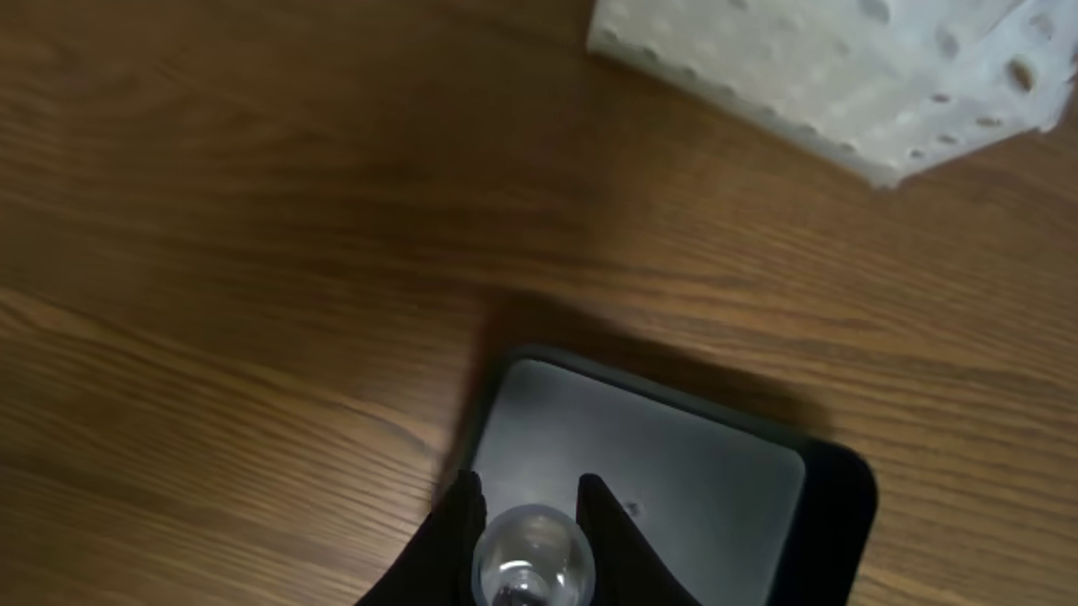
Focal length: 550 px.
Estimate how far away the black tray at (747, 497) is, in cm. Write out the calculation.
True span: about 18.5 cm
Opposite edges: (472, 422), (860, 555)
Span in the image = sqrt((860 - 472)^2 + (555 - 422)^2) = 410 px
Distance = focal length * true span / span in the image = 550 * 18.5 / 410 = 24.8 cm
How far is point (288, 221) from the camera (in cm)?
27.6
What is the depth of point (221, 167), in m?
0.275
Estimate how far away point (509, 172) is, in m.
0.282
